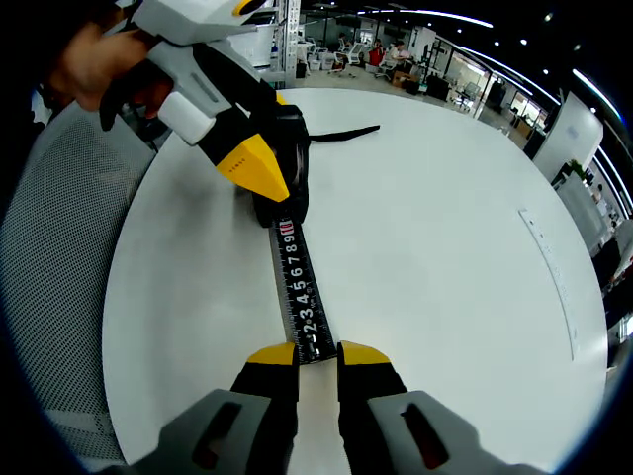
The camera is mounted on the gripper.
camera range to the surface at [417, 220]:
19.6 cm.
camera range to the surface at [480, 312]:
14.5 cm.
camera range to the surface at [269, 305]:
13.9 cm.
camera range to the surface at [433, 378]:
11.5 cm.
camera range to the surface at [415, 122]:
35.1 cm.
